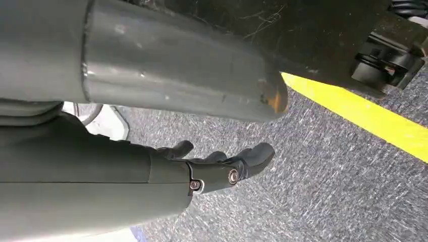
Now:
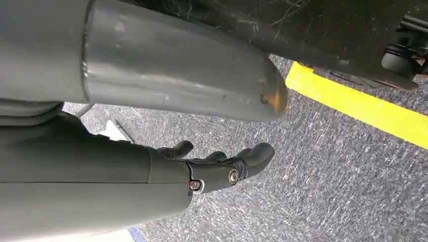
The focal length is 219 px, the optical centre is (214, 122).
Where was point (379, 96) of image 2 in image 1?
[368, 97]
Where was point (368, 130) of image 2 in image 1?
[355, 129]
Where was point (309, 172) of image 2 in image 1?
[295, 166]
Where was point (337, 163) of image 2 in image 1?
[323, 159]
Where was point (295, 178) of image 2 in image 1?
[282, 171]
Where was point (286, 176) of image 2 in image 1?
[274, 168]
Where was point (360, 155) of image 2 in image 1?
[344, 153]
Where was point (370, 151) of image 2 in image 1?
[354, 150]
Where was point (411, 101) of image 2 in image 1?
[396, 104]
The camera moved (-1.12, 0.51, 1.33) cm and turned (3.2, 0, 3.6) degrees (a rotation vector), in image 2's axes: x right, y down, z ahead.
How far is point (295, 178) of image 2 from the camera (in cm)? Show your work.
Same point in image 1: (282, 171)
Lens distortion: small
Without the rotation = (282, 171) rotated by (-3.2, 0, -3.6) degrees = (286, 180)
Shift in x = 286 − 295 = -9 px, too small to triangulate
Depth ≈ 39.4 cm
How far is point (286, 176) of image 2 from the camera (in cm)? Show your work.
Same point in image 1: (274, 168)
Lens distortion: small
Without the rotation = (274, 168) rotated by (-3.2, 0, -3.6) degrees = (278, 177)
Shift in x = 278 − 286 = -8 px, too small to triangulate
Depth ≈ 40.2 cm
